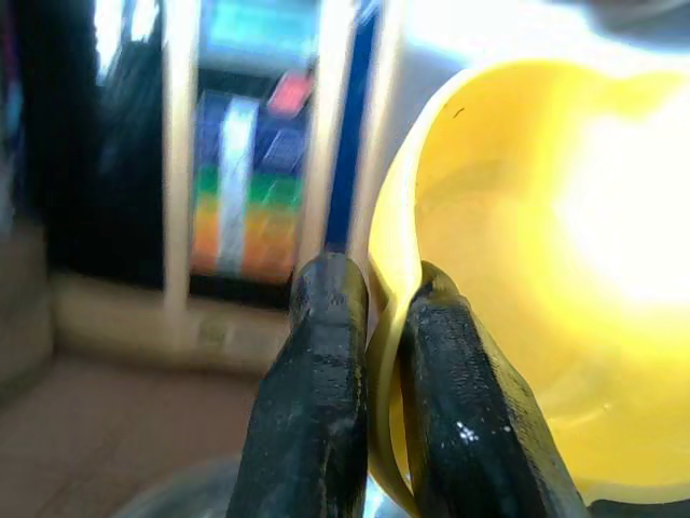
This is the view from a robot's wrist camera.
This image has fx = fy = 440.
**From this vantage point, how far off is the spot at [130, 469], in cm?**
around 23.7 centimeters

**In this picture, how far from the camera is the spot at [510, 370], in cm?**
around 6.2 centimeters

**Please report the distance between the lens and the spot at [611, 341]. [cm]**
around 14.9 centimeters

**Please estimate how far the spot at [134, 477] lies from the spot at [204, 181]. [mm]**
around 171 millimeters

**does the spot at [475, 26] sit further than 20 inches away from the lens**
nope

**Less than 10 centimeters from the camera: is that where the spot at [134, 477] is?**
nope

